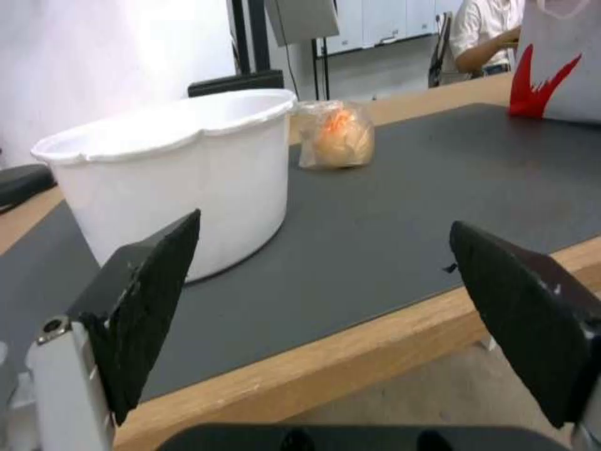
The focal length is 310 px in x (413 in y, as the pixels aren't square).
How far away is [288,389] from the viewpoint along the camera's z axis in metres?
0.183

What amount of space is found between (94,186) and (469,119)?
22.67 inches

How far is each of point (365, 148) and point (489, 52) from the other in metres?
1.796

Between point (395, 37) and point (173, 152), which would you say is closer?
point (173, 152)

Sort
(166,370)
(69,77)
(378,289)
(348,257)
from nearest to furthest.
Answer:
(166,370) → (378,289) → (348,257) → (69,77)

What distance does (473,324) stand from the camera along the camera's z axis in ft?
0.675

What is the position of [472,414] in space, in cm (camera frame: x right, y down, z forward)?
(57.4, 46.8, 100.2)

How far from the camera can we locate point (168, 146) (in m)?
0.204

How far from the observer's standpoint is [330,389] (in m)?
0.191

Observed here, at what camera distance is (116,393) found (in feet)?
0.251

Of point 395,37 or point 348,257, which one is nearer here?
point 348,257

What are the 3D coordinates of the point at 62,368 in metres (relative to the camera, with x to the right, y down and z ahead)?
(-0.052, 0.023, 0.065)

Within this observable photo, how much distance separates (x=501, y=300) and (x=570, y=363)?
2.3cm

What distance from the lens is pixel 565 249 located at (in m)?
0.238

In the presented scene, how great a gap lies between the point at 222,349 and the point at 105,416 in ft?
0.451

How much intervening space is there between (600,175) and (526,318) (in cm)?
36.1

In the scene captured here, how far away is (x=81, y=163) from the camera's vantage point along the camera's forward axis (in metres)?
0.214

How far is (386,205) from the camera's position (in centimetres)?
33.0

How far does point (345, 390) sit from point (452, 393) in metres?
1.063

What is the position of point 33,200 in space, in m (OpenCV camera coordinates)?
(-0.450, -0.034, 0.506)

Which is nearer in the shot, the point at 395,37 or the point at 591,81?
the point at 591,81

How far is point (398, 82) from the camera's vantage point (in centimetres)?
311.7

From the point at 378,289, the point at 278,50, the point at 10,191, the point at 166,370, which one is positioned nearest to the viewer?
the point at 166,370
